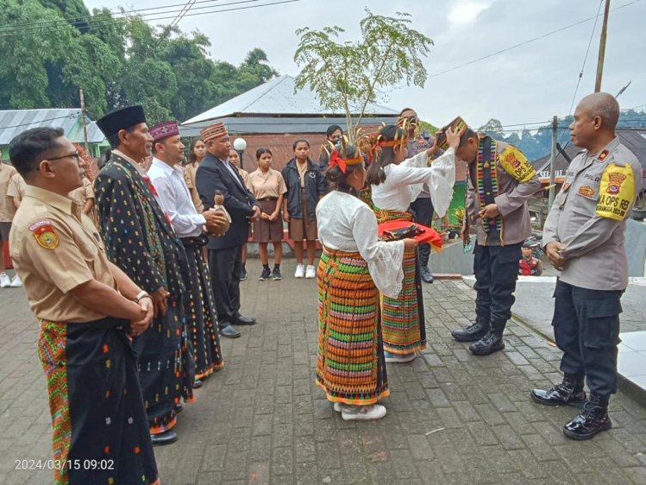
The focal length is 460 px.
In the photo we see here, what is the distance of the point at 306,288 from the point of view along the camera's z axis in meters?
6.49

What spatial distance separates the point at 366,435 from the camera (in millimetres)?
3030

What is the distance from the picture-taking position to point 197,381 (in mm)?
3765

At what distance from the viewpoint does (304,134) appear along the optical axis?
11781mm

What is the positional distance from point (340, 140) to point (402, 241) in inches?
30.8

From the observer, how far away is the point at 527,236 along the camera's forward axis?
3.90 meters

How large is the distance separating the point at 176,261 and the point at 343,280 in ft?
3.65

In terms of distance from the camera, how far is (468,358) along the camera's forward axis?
411 cm

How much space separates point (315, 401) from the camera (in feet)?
11.4

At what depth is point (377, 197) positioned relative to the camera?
3.89 meters

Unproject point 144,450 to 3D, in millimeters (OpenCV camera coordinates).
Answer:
(-885, 1033, 2284)

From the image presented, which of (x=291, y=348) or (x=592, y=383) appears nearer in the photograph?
(x=592, y=383)

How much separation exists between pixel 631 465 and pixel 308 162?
17.8 feet

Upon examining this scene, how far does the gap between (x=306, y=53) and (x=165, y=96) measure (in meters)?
24.6

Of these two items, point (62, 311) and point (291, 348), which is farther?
point (291, 348)

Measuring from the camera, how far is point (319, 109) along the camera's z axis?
12.1 metres

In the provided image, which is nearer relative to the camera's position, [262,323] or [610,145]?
[610,145]

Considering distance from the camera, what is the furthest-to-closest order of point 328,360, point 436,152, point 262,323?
point 262,323 > point 436,152 > point 328,360

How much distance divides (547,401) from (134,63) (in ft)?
112

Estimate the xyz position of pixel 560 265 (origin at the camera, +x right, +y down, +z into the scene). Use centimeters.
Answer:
(154, 15, 300)

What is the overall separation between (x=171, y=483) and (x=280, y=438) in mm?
713

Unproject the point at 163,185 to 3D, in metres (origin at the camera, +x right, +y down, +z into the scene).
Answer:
(-1.16, -0.41, 3.34)

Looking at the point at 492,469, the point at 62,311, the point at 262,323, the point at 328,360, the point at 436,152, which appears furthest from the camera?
the point at 262,323
